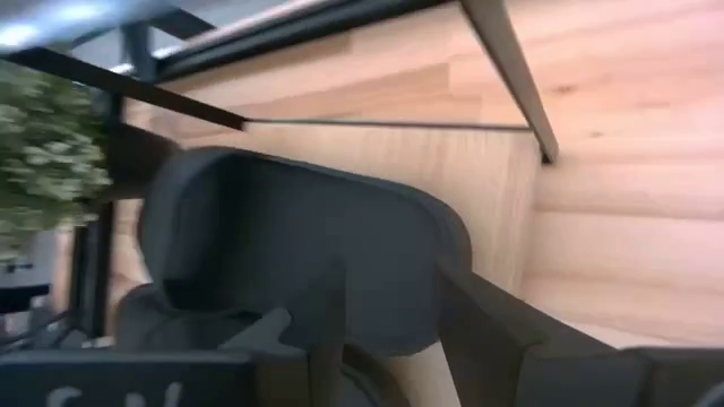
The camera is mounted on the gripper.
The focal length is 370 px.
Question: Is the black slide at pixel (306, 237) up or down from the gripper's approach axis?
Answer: down

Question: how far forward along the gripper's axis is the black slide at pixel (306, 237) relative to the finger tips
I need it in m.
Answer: 0.081 meters

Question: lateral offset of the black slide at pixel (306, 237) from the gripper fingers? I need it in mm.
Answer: 40 millimeters left

